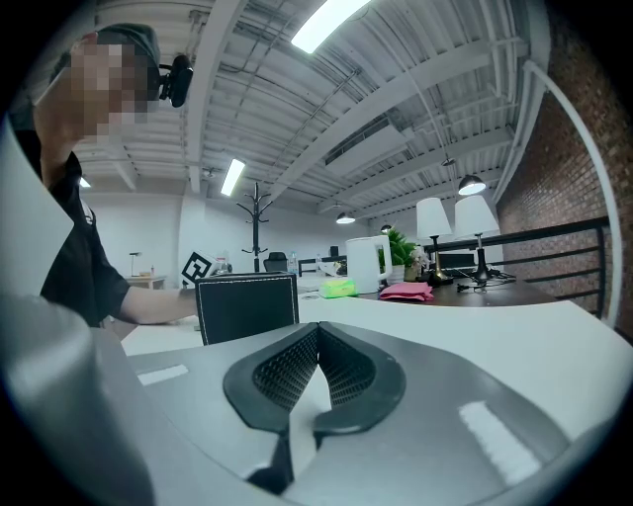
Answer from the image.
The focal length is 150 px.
In the real scene, the point at <327, 207> and the point at <413, 219> are separated by 2.93 m, point to point.
The 3D distance between the point at <293, 212> and the point at <360, 253> comes to 4.20 m.
The distance between the lens and the point at <327, 207> is 4.58 m.
